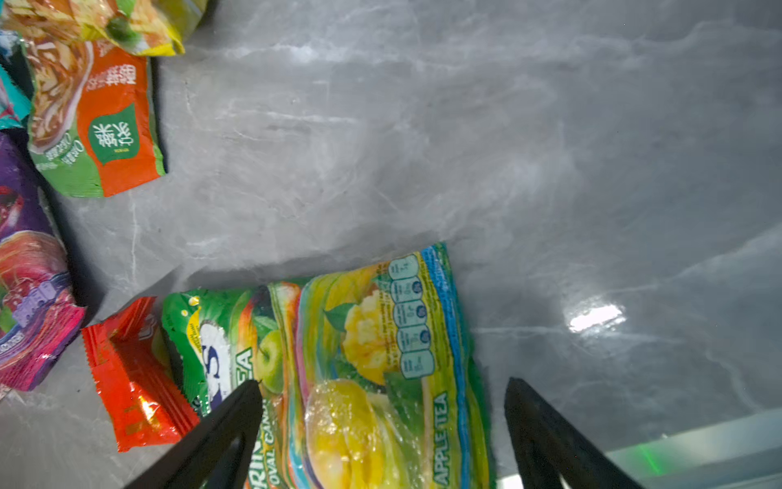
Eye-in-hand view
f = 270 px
If I widen the canvas only on the side where the red packet at pixel (150, 411) lies relative to the gripper, do I extend the right or left edge?
1) right
2) left
Answer:
2)
A curtain drawn across the picture starting from the left side would cover which first, the red packet at pixel (150, 411) or the green packet at pixel (354, 345)?
1) the red packet
2) the green packet
Answer:
1)
